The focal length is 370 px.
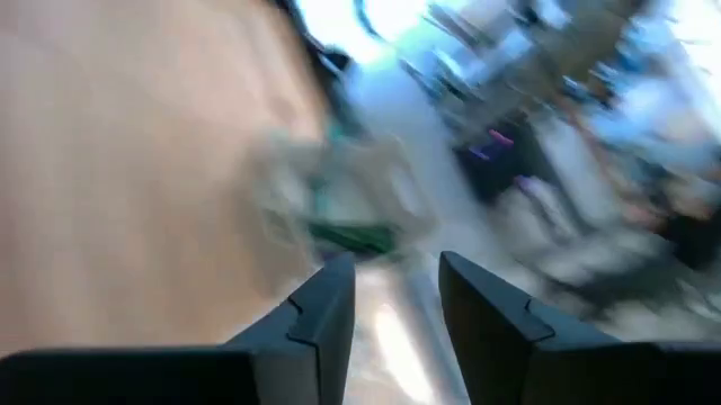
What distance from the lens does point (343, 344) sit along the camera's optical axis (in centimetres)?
8.1

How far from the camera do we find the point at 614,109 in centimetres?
237.2

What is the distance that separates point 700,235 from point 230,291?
300.5 cm

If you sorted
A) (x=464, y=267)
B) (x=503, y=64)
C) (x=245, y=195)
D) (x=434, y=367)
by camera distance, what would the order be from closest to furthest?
(x=464, y=267) < (x=245, y=195) < (x=434, y=367) < (x=503, y=64)

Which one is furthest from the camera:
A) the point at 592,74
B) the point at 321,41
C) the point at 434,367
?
the point at 592,74

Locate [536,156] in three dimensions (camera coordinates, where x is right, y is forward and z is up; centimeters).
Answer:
(118.3, 254.4, 31.8)

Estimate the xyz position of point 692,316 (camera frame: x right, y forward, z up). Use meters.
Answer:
(2.128, 2.367, -0.752)

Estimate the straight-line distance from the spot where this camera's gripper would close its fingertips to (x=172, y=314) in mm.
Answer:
215

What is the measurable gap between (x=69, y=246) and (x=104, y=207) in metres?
0.04

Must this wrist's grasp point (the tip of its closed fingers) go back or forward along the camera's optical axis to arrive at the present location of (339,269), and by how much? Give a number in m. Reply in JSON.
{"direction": "back", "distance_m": 0.018}

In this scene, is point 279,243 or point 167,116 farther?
point 167,116

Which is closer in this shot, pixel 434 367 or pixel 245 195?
pixel 245 195

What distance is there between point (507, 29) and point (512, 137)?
0.76m

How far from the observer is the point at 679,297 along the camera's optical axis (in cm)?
237.6

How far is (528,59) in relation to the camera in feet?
8.08

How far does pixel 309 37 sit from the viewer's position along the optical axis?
0.52 meters

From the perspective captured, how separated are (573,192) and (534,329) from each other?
2.88 meters

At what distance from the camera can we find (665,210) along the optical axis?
7.754 ft

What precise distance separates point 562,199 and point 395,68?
1590 millimetres

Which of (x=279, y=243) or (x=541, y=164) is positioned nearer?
(x=279, y=243)

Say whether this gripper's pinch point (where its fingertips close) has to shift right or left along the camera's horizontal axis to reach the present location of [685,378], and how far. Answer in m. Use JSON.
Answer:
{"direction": "right", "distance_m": 0.021}

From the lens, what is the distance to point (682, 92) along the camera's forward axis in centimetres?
223.9

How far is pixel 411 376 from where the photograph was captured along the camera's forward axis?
37.9 cm

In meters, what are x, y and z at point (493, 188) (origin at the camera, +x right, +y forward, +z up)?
(0.952, 2.750, 0.105)

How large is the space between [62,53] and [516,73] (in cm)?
269.1

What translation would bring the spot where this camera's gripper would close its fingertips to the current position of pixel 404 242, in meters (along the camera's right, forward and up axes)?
(0.032, 0.313, -0.028)

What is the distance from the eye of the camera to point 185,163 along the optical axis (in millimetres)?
315
